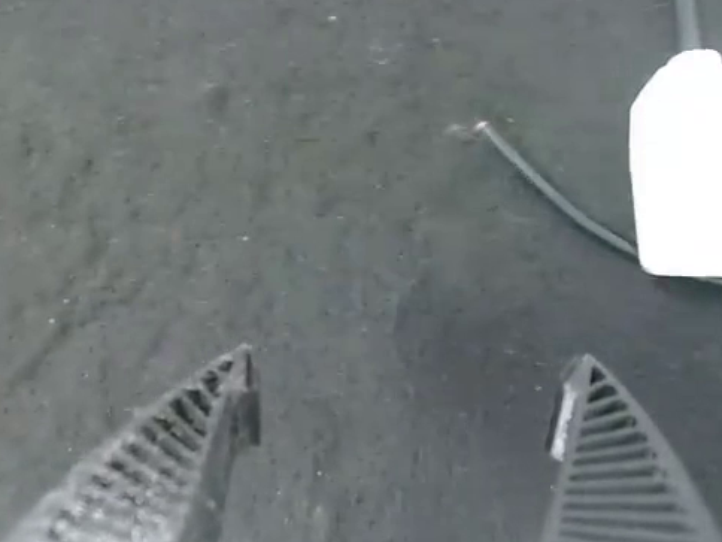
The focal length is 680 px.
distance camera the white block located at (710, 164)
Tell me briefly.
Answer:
17.2 cm.
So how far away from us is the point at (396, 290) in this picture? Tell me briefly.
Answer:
Depth: 18.1 cm.
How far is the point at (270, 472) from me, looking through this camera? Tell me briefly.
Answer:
Approximately 17.3 cm.
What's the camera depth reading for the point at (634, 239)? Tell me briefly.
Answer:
Estimated at 18.0 cm.
